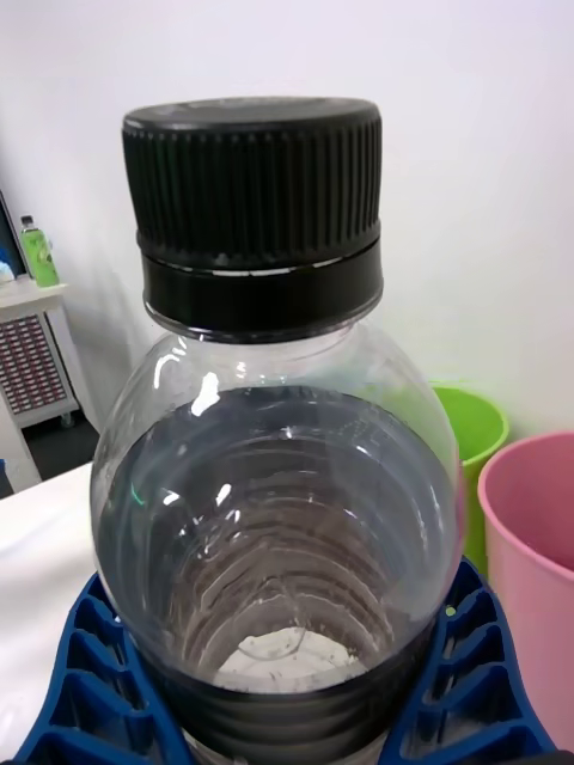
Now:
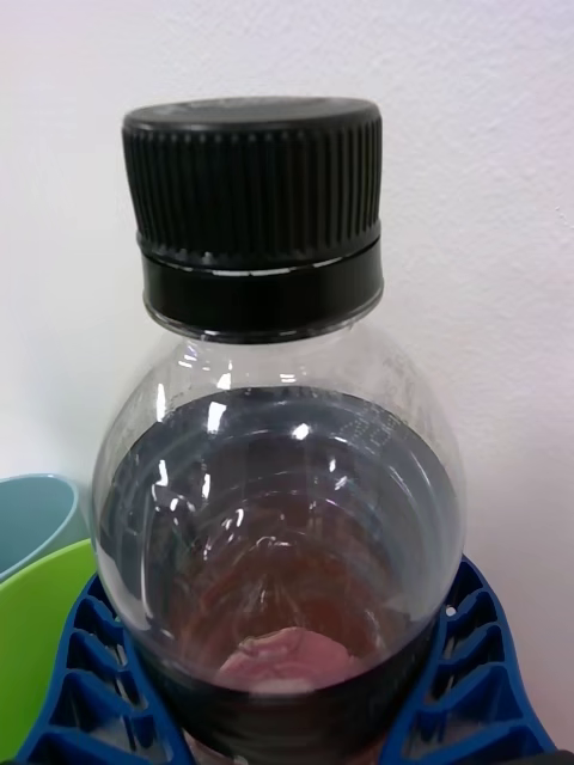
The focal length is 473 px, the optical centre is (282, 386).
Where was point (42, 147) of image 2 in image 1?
[406, 104]
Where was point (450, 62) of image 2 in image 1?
out of view
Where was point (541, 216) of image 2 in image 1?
out of view
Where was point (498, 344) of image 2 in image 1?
out of view
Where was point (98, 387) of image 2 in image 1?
[403, 282]
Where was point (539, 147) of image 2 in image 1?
out of view
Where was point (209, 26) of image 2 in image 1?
out of view
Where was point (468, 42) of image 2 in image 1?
out of view
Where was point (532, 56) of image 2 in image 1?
out of view
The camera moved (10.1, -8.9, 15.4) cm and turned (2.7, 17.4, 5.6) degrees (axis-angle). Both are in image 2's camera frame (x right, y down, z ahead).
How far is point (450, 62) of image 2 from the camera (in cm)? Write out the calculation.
In image 1: out of view, so can't triangulate
Depth by eye ≈ 16.5 cm
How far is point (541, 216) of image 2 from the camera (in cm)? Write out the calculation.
In image 1: out of view, so can't triangulate
Depth by eye ≈ 17.0 cm
